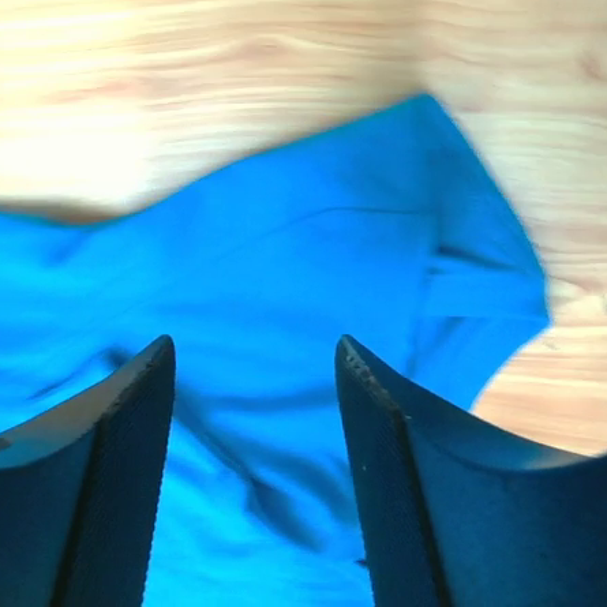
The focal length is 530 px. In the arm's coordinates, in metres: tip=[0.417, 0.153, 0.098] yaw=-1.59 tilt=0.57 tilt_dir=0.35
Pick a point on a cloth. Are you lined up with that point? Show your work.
Cloth: pixel (370, 231)
Going straight down, the gripper lands at: (300, 267)
Error right in the picture ≈ 0.027 m
Error up in the picture ≈ 0.018 m
Picture right, in the arm's axes = (cos(yaw), sin(yaw)) = (cos(-1.59), sin(-1.59)) = (-0.019, -1.000)
Picture up, in the arm's axes = (-sin(yaw), cos(yaw)) = (1.000, -0.019)
Move = error right * picture right + error up * picture up = 0.027 * (-0.019, -1.000) + 0.018 * (1.000, -0.019) = (0.017, -0.027) m
New position = tip + move = (0.417, 0.153) + (0.017, -0.027) = (0.434, 0.126) m
Distance to move = sqrt(0.017^2 + (-0.027)^2) = 0.032 m
Lined up (within 0.02 m)? 0.032 >= 0.02, so no
